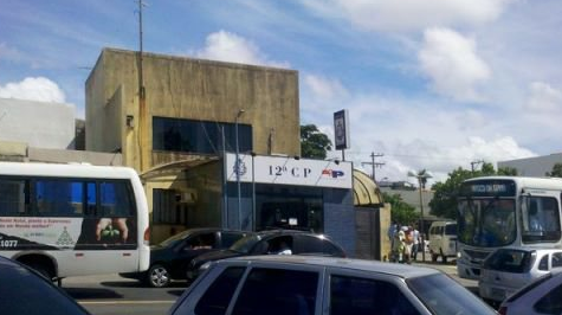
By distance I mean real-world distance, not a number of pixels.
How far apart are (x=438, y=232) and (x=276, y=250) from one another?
2195 centimetres

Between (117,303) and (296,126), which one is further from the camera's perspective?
(296,126)

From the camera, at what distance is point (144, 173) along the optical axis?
101 feet

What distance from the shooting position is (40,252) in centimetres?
1531

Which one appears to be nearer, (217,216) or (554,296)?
(554,296)

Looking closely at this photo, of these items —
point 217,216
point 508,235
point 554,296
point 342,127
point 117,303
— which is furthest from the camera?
point 342,127

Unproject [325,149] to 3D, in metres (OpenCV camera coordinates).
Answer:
(3.97, -0.68, 64.84)

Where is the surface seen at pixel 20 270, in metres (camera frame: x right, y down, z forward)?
(-1.65, 0.71, 4.61)

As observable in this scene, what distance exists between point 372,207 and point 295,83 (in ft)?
25.8

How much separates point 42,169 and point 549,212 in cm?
1444

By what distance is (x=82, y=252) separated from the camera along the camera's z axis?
1563 cm

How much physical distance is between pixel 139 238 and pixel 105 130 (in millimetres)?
20066

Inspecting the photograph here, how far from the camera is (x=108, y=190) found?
53.0 ft

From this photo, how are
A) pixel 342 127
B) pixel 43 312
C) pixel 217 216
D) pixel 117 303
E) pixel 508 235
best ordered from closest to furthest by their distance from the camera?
pixel 43 312
pixel 117 303
pixel 508 235
pixel 217 216
pixel 342 127

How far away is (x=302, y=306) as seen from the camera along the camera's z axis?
576cm

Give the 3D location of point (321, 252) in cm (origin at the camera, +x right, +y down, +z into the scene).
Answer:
(92, 219, 1689)

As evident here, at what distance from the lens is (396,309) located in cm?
541

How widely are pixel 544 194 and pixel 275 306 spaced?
17.5 meters

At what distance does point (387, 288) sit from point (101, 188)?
38.1 ft

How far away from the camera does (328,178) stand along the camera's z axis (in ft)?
100

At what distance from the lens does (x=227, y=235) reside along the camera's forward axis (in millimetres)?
20404

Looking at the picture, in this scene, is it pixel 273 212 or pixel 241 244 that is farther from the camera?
pixel 273 212

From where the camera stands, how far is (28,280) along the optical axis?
4.55m
